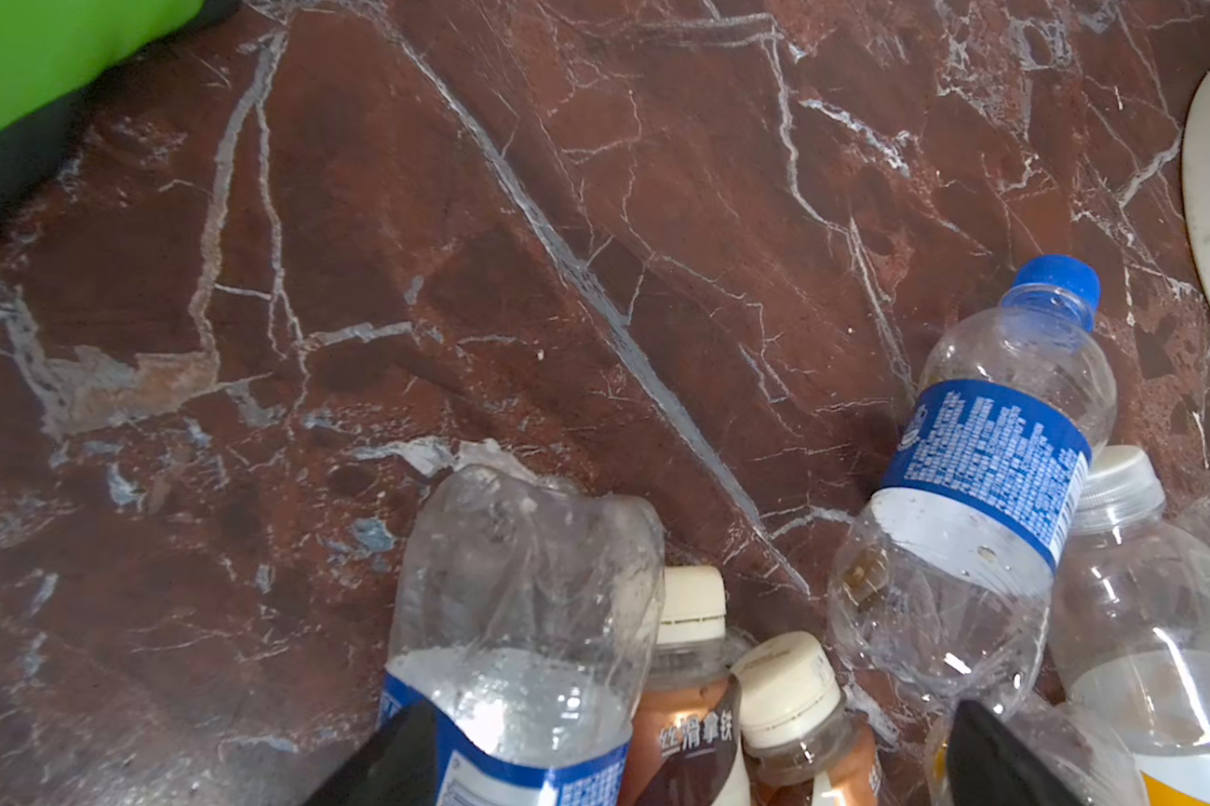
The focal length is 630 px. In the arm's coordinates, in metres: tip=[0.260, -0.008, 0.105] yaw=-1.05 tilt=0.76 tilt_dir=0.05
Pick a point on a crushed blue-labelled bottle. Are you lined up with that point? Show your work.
Crushed blue-labelled bottle: at (515, 651)
Where the gripper would land if it went straight down: (612, 687)
Offset right in the image ≈ -0.019 m
Offset up in the image ≈ 0.007 m
Image right, in the arm's axes = (cos(yaw), sin(yaw)) = (cos(-1.05), sin(-1.05)) = (0.498, -0.867)
Image up, in the arm's axes = (-sin(yaw), cos(yaw)) = (0.867, 0.498)
Move = offset right × image right + offset up × image up = -0.019 × (0.498, -0.867) + 0.007 × (0.867, 0.498) = (-0.003, 0.020) m
Goal = tip + move = (0.260, -0.008) + (-0.003, 0.020) = (0.257, 0.012) m
Distance to move = √((-0.003)² + 0.020²) = 0.02022 m
Lined up (within 0.02 m)? 0.02022 ≥ 0.02, so no
